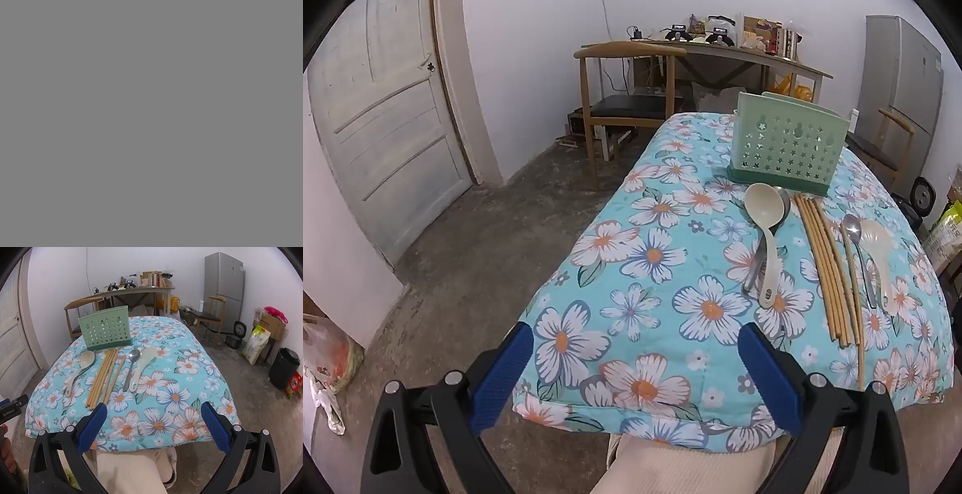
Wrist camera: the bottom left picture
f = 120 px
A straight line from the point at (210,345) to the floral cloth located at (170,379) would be 149.6 cm long.
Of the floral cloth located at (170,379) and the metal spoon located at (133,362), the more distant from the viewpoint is the metal spoon.
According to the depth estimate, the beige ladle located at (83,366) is 31.4 cm from the camera.
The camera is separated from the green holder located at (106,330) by 36.5 cm.
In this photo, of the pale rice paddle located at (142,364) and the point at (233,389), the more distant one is the point at (233,389).
